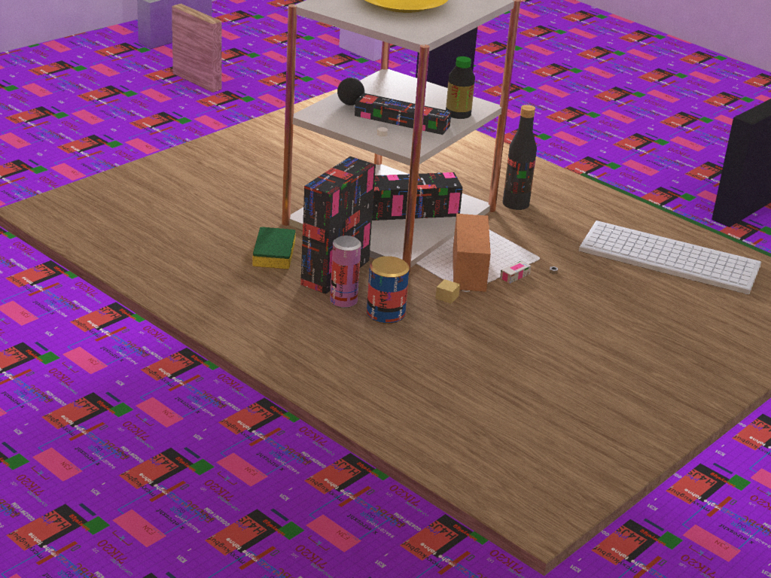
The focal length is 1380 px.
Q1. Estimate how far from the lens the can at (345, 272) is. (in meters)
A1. Estimated at 2.59 m.

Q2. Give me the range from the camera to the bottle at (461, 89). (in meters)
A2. It's 2.79 m away.

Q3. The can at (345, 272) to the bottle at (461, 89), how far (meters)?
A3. The distance is about 0.48 m.

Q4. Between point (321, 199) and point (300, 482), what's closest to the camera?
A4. Going with point (321, 199).

